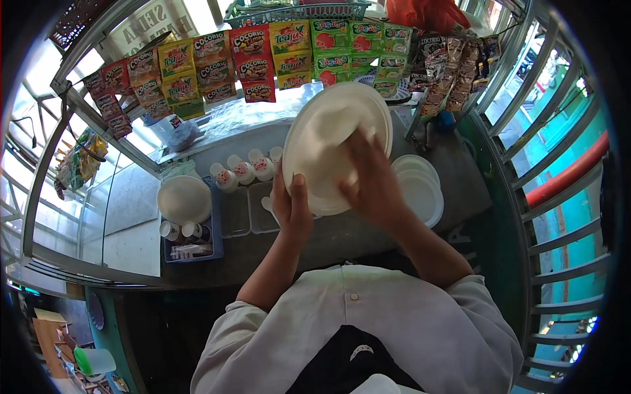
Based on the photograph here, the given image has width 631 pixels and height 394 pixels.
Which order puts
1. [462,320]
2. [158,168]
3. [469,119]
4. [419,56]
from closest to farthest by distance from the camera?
[462,320], [419,56], [158,168], [469,119]

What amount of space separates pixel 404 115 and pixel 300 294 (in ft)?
2.576

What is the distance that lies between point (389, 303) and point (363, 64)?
18.44 inches

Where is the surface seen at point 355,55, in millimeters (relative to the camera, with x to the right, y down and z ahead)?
(93, -287, 307)

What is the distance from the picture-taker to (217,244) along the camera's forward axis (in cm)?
58.3

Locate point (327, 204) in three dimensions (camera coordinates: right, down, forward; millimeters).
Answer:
(31, 2, 308)

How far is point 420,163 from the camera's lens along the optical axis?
63.1 cm

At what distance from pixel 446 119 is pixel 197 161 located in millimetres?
1089

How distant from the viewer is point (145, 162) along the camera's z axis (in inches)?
19.40

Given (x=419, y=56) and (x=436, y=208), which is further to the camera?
(x=436, y=208)

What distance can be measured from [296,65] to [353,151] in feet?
0.746

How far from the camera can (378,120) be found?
0.968ft

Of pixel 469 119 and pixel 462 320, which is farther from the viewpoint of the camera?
pixel 469 119

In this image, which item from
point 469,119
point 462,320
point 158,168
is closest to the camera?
point 462,320

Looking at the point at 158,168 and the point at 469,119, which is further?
the point at 469,119

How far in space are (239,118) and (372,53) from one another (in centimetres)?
43.6

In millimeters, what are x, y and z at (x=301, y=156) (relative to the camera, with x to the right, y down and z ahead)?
(-8, -64, 274)

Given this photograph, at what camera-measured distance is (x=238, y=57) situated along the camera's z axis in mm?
294

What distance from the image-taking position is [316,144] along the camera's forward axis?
276 millimetres

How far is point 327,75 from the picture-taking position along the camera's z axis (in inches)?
12.97

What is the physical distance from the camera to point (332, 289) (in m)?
0.280

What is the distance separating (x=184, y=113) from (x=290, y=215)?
1.087ft

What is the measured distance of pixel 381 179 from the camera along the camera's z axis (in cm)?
26.9
